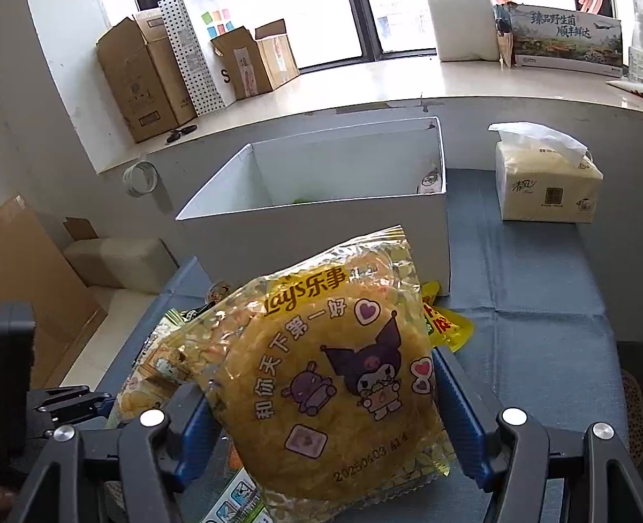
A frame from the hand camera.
real distance point (251, 54) to point (352, 5): 35.3 cm
real distance point (123, 276) to point (471, 507): 111.1 cm
real distance point (246, 50) to point (246, 81): 9.8 cm
farther target (point (471, 507), point (246, 50)): point (246, 50)
camera-to-point (123, 276) distance: 96.0 cm
